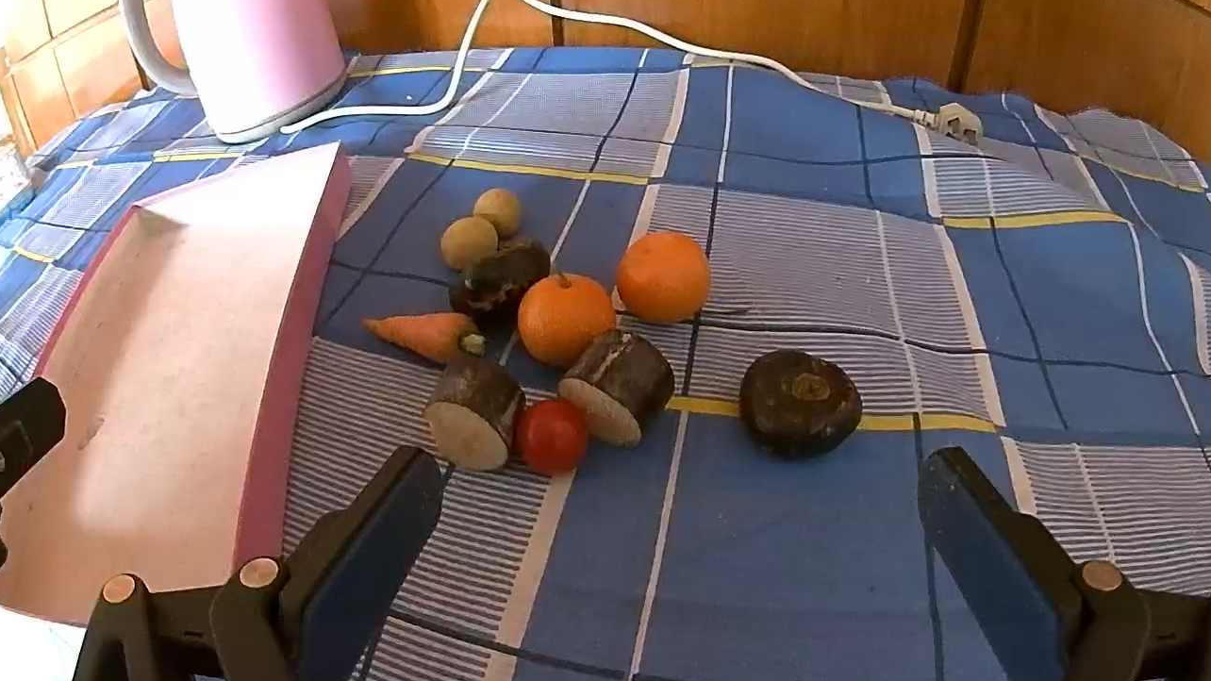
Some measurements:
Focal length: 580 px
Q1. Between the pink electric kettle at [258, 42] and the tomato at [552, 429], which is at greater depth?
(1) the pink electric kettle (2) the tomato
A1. 1

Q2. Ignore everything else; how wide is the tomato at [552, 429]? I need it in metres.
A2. 0.025 m.

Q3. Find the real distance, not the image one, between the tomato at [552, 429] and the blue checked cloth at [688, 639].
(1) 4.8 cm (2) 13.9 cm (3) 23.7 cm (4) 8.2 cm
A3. 4

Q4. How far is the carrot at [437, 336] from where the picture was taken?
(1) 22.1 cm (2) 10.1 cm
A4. 1

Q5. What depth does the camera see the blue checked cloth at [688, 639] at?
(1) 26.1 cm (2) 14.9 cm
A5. 2

